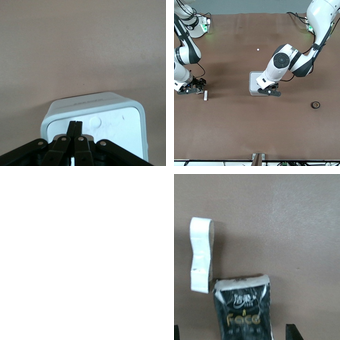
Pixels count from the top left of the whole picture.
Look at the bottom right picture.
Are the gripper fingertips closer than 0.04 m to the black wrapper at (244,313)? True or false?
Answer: True
